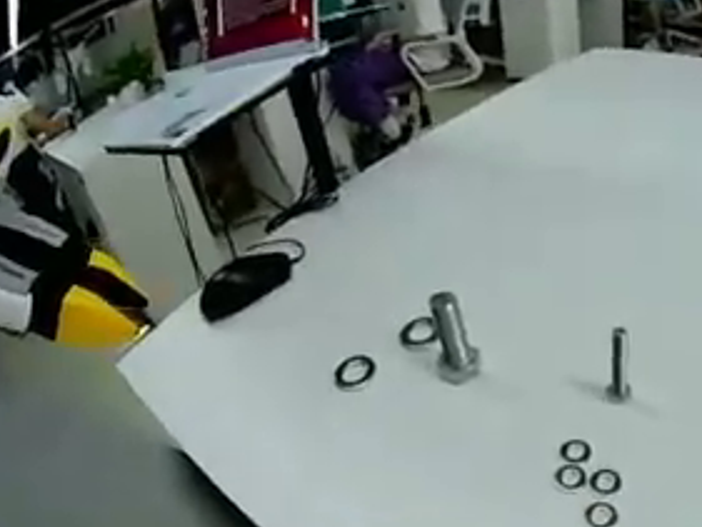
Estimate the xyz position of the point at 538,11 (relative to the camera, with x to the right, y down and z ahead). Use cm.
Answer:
(110.2, -171.9, 309.8)

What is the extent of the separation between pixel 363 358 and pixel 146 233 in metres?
1.818

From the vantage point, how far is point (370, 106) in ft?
7.656

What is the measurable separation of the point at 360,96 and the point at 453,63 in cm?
54.7

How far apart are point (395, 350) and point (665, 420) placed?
21.3 centimetres

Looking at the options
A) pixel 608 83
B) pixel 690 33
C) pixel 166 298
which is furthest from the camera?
pixel 690 33

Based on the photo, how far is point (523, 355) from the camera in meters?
0.364

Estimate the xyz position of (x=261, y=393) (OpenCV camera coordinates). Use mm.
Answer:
(-80, 103, 430)

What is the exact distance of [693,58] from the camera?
90.4 centimetres

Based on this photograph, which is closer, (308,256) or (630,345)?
(630,345)

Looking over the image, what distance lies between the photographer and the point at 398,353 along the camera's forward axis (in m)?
0.412

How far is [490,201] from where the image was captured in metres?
0.572

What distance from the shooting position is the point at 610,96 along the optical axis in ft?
2.566

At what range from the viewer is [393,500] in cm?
30.2

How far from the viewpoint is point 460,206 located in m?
0.582

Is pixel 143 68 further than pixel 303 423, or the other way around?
pixel 143 68

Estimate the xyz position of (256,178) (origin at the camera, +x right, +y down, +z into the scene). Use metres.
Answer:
(-0.496, -0.418, 2.615)

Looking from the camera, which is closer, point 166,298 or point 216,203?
point 166,298

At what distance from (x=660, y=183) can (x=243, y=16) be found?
2.241ft

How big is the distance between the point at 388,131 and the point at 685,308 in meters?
2.126

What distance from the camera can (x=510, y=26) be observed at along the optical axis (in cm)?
331.0

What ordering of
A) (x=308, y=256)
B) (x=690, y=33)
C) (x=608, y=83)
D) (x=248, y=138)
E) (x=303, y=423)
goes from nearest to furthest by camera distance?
1. (x=303, y=423)
2. (x=308, y=256)
3. (x=608, y=83)
4. (x=248, y=138)
5. (x=690, y=33)

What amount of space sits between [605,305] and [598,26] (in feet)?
12.718
